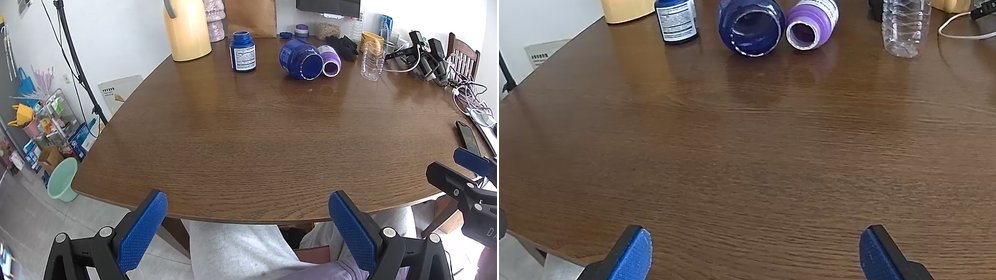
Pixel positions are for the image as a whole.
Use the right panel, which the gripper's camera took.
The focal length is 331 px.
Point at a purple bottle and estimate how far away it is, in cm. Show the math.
Position in the image: (813, 21)
Opposite edges: (796, 4), (828, 40)
Size in the image = √((828 − 796)² + (40 − 4)²) = 48 px
Real size ≈ 6.3 cm
Depth = focal length × real size / size in the image = 331 × 6.3 / 48 = 43.4 cm
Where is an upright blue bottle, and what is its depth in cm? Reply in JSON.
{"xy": [676, 13], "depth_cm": 46.5}
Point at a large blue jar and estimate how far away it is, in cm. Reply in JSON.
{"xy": [749, 28], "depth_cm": 38.8}
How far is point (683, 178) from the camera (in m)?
0.282
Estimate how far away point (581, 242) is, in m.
0.238
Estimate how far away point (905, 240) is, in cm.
21.0
